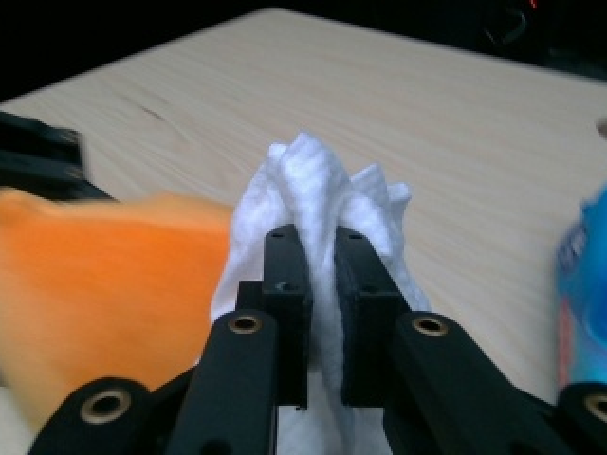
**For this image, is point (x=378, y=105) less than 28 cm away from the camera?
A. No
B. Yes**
A

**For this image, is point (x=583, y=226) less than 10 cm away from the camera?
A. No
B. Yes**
A

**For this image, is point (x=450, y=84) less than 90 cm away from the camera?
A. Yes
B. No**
A

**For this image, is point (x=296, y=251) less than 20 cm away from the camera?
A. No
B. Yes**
B

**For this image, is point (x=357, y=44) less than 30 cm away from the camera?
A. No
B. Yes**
A

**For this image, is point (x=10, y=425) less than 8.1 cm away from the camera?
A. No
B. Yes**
A

